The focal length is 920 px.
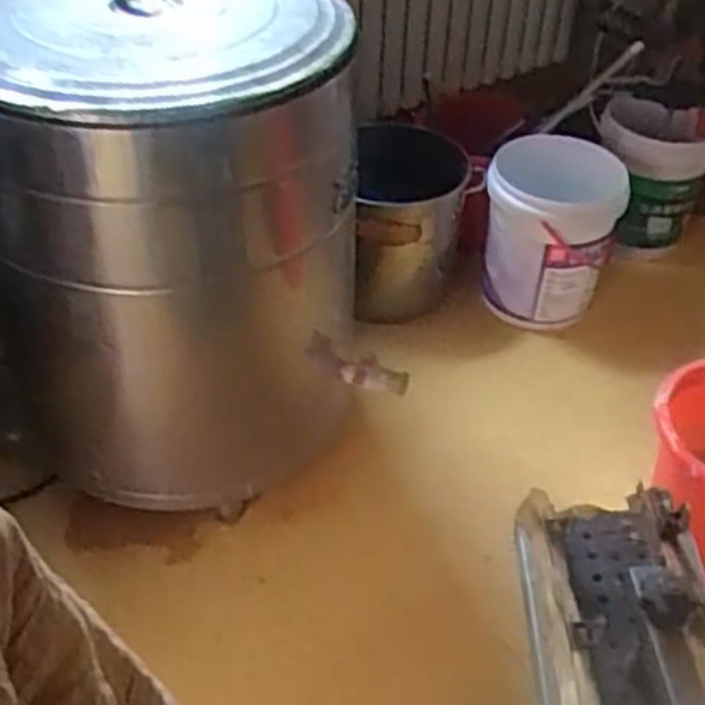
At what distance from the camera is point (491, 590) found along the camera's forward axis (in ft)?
5.21

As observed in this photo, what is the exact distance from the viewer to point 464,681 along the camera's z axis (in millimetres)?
1499

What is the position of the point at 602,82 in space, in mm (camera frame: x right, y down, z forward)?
(470, -506, 1707)

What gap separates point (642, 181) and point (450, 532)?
0.88 m

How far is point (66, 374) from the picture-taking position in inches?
57.13

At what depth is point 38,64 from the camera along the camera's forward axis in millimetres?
1204

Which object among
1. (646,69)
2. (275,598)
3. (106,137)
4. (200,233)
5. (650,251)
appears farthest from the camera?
(650,251)

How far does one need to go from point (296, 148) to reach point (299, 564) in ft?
2.28

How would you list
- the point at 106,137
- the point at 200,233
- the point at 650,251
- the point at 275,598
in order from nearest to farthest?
the point at 106,137 → the point at 200,233 → the point at 275,598 → the point at 650,251

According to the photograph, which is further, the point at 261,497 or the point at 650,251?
the point at 650,251

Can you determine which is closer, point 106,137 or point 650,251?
point 106,137

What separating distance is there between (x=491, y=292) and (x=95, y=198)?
0.97 metres

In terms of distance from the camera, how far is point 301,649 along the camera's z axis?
1478 millimetres

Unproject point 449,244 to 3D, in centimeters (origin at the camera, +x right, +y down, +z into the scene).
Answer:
(19.4, -21.7, 184.6)

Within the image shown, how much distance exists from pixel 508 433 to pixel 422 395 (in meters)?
0.18

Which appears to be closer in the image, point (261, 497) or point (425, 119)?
point (261, 497)

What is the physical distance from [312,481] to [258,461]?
0.12m

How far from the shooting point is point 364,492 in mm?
1667

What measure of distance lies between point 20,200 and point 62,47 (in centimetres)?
21.5

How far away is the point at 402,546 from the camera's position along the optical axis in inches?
64.33

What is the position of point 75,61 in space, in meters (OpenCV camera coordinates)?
(-0.361, -0.379, 1.211)

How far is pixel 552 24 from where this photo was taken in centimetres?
203.3

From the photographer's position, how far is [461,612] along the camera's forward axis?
157.3 cm
